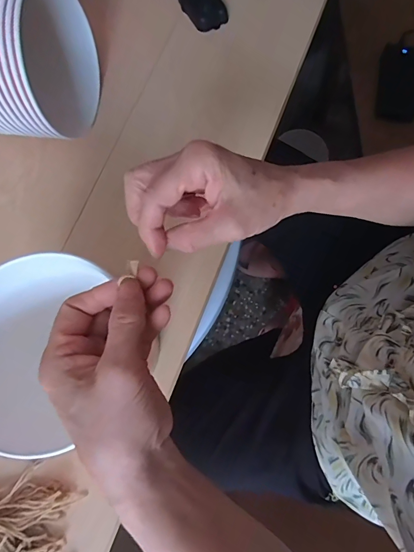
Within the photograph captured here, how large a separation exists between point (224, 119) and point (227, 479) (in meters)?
0.50

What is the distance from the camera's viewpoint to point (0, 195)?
0.51 metres

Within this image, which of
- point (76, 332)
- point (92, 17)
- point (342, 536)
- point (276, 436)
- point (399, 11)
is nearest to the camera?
point (76, 332)

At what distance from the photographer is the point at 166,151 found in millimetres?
547

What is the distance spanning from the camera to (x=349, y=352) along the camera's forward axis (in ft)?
1.25

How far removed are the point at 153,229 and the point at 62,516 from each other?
34.0 cm

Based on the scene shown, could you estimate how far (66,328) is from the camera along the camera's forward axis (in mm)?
257

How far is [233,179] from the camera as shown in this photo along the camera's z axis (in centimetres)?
25.0

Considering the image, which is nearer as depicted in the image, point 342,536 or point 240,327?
point 342,536

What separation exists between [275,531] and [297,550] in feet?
0.10

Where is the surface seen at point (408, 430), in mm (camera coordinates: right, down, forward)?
(145, 111, 244)

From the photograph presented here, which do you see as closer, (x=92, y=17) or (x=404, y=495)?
(x=404, y=495)

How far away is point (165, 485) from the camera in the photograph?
24.0 cm

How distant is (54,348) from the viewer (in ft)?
0.81

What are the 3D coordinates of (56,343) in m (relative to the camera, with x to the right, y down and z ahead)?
(-0.096, 0.044, 0.249)

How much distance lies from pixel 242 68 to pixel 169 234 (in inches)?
14.34

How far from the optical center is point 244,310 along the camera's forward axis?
3.555 ft

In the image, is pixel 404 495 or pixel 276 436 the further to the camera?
pixel 276 436

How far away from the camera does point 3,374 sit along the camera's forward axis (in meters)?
0.32

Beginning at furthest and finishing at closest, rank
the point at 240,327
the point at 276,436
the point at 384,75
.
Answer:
the point at 240,327 → the point at 384,75 → the point at 276,436

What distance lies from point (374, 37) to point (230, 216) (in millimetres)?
880

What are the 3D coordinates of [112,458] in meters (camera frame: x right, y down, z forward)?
(-0.053, 0.106, 0.221)

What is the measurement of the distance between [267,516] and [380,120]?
2.334ft
